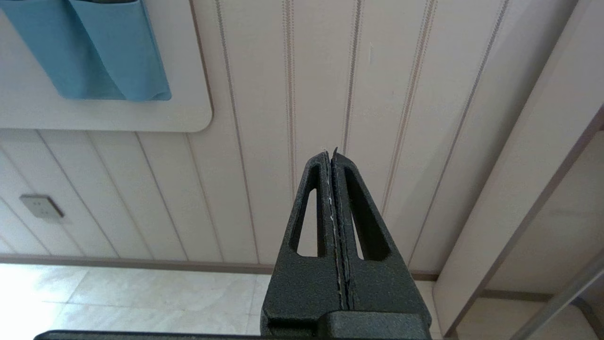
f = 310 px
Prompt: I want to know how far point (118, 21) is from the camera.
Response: 47.2 cm

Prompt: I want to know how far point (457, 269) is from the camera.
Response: 82.3 cm

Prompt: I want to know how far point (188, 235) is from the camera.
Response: 90.2 cm

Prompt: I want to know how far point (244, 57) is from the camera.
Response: 52.7 cm

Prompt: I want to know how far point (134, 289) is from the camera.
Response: 104.9 cm

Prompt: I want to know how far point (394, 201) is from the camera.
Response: 75.1 cm

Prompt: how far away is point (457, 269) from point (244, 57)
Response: 77.1 cm

